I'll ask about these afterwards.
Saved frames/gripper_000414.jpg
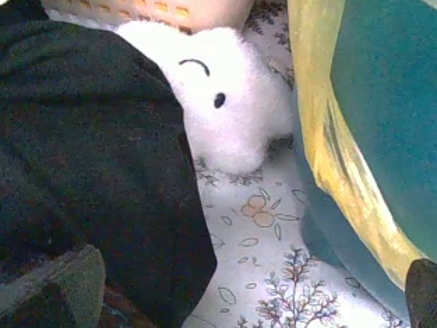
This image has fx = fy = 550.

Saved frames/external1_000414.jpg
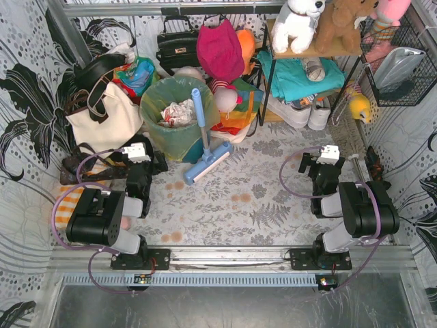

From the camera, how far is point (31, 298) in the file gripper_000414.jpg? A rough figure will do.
The camera is 11 centimetres from point (31, 298) in the file gripper_000414.jpg.

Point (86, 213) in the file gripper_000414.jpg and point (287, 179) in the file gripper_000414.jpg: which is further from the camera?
Point (287, 179) in the file gripper_000414.jpg is further.

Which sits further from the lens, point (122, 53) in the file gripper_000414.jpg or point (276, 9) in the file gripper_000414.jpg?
Point (276, 9) in the file gripper_000414.jpg, I'd say.

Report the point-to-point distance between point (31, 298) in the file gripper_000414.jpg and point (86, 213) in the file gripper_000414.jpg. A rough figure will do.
Best guess: 7 centimetres.

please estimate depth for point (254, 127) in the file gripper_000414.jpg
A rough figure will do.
Estimated at 26 centimetres.

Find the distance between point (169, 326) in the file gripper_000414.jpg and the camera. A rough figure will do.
The depth is 19 centimetres.

